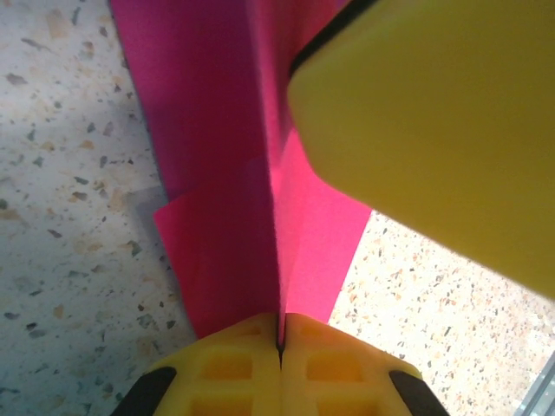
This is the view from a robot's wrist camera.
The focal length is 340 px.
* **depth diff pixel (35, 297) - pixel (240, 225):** -0.021 m.
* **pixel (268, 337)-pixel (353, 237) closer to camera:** Pixel (268, 337).
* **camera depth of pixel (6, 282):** 0.064 m.
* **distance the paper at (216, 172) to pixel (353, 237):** 0.055 m.
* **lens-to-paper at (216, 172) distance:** 0.083 m.
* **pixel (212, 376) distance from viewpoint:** 0.067 m.
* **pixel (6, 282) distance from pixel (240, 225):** 0.050 m.
